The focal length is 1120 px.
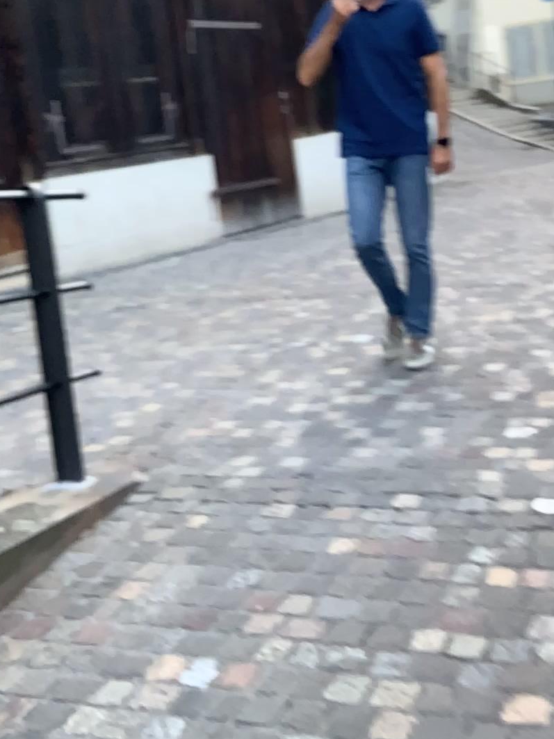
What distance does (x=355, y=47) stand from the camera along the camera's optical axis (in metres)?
4.55

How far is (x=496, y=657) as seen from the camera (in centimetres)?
250

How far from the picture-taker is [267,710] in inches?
96.6

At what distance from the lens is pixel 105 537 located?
344 cm

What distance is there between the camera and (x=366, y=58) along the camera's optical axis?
4544 millimetres

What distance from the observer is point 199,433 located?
13.8 feet

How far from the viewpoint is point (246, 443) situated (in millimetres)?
4048

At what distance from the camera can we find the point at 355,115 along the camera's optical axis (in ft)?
15.2

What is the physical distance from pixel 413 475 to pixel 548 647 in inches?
44.5

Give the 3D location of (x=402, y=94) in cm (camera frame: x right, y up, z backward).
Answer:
(51, 113, -452)

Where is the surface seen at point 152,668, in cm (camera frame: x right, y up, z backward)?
(-29, -69, -270)

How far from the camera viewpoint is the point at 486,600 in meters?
2.74

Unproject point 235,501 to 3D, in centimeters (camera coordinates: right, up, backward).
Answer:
(-12, -41, -355)
